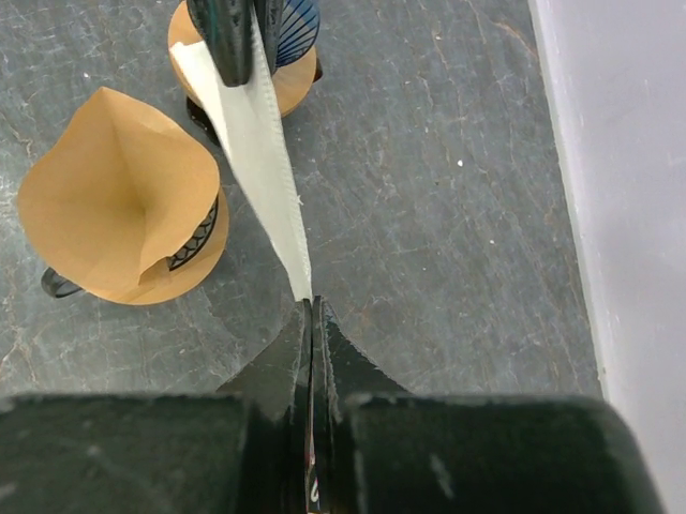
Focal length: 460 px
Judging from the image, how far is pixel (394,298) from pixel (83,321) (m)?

The distance is about 0.296 metres.

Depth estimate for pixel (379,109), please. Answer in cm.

Estimated at 51.8 centimetres.

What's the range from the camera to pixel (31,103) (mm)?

393 millimetres from the camera.

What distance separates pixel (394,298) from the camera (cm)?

Maybe 49.0 centimetres.

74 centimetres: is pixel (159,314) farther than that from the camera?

Nope.

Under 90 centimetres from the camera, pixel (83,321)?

Yep.

